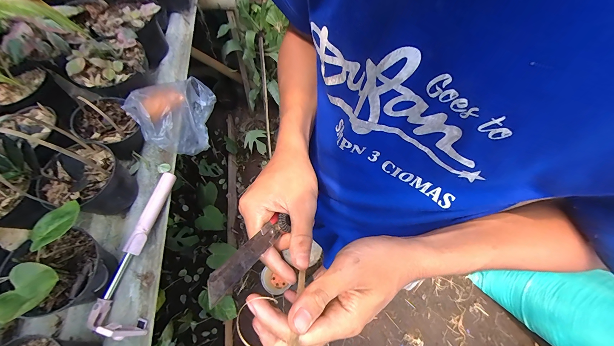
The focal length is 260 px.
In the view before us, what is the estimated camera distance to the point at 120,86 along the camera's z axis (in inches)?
22.15

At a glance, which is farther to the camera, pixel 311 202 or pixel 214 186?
pixel 214 186

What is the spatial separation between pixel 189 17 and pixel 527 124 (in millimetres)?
928

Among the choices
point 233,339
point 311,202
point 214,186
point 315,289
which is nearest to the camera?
point 315,289

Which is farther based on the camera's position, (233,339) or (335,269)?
(233,339)

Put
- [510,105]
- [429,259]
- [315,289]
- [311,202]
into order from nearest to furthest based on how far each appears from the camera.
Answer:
[510,105], [315,289], [429,259], [311,202]

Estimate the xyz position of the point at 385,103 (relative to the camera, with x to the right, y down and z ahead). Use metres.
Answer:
(0.066, -0.058, 0.220)

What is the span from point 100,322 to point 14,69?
575 mm

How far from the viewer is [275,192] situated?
0.836 feet

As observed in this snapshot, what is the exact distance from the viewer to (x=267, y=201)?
9.88 inches

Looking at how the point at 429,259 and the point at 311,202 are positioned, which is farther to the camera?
the point at 311,202

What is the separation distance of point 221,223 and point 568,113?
4.433 feet

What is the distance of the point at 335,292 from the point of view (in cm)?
19.8

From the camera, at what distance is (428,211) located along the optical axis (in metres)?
0.28

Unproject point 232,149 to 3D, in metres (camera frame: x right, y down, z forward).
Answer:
(-0.430, -0.134, 1.515)

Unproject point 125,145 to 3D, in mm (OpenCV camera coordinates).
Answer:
(-375, -58, 545)

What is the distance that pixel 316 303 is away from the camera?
19.3 centimetres

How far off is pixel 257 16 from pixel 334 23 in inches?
50.85

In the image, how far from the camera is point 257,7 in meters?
1.36

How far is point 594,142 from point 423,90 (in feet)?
0.33

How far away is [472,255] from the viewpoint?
236 mm

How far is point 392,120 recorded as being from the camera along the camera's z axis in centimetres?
23.0

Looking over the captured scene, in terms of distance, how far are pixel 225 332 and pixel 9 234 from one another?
87.6 cm
